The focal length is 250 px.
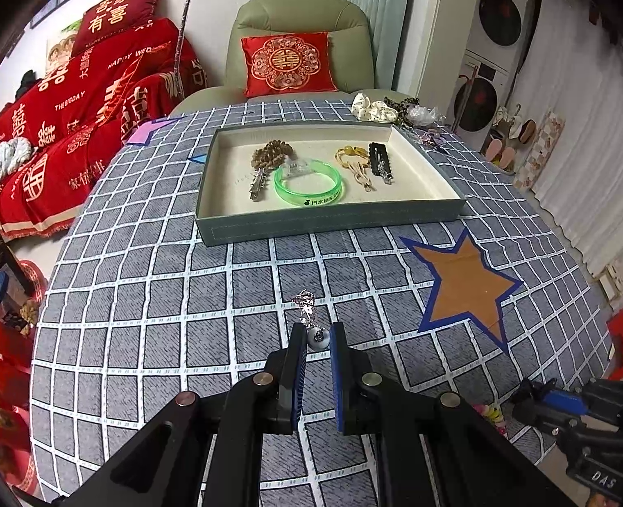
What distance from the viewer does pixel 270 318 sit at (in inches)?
7.29

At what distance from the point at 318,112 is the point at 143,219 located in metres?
0.409

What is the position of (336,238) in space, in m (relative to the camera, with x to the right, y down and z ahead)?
(0.024, -0.014, 0.243)

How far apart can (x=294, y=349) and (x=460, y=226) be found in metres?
0.269

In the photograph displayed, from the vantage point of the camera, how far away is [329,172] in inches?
11.72

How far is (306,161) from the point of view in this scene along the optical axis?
0.300 m

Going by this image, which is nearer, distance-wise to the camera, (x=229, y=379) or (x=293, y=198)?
(x=229, y=379)

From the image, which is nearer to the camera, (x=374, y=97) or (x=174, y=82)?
(x=174, y=82)

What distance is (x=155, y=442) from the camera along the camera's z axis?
0.045 metres

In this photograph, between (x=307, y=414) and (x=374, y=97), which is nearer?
(x=307, y=414)

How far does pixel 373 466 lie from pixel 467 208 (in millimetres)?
326

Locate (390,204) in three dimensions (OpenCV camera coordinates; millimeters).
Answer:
(75, -48, 232)

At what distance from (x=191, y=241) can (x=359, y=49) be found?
4.505ft

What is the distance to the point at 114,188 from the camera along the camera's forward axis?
291 millimetres

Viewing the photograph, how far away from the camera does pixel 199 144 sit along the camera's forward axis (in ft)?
1.208

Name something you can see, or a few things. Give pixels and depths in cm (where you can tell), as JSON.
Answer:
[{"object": "red cushion", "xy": [288, 62], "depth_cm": 88.6}, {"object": "grey-green jewelry tray", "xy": [329, 222], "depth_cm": 23.8}, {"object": "green bangle", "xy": [308, 185]}, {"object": "pearl bead", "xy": [317, 338], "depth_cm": 12.2}]

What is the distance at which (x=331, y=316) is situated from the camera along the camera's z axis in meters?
0.190

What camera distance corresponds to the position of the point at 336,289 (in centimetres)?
20.6
